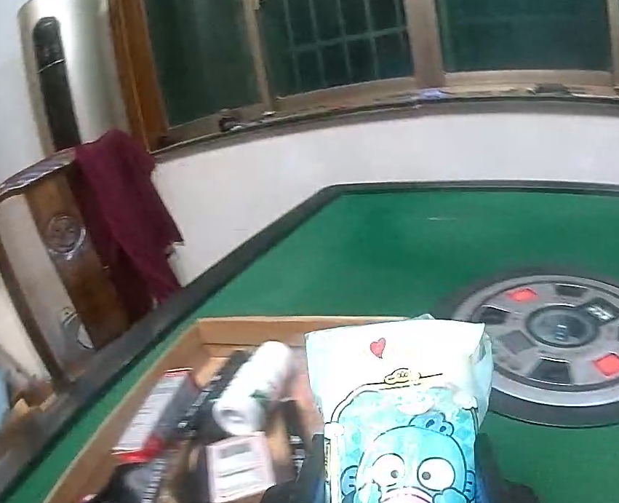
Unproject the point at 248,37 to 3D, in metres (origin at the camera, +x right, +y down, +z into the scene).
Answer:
(-0.267, -0.837, 1.607)

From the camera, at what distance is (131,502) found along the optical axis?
192mm

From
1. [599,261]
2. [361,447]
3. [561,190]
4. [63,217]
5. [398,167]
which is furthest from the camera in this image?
[398,167]

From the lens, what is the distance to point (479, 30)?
4.224 ft

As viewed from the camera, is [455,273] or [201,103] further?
[201,103]

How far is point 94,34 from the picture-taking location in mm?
1568

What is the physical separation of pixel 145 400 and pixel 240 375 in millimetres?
80

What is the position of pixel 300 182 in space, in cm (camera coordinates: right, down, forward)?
(-3.9, -25.3, 163.8)

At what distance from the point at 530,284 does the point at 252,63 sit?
5.176 ft

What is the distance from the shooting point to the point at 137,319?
114.6cm

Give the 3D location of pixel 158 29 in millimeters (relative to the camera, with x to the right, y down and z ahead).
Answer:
(-732, -1041, 1822)

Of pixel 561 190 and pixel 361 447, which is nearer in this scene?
pixel 361 447

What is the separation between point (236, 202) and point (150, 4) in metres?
1.08

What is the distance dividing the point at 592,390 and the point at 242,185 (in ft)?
5.31

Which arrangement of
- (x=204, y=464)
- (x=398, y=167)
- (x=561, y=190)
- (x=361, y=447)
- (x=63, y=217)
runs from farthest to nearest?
1. (x=398, y=167)
2. (x=63, y=217)
3. (x=561, y=190)
4. (x=204, y=464)
5. (x=361, y=447)

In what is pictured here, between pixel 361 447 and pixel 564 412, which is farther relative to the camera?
pixel 564 412

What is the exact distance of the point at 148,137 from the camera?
190.0cm

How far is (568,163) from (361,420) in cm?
136.3

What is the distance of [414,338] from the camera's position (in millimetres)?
116

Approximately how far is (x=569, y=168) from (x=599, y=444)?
1219 millimetres

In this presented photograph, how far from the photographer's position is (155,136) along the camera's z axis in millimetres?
1920

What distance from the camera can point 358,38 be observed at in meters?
1.54

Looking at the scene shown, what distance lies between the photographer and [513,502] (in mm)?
73
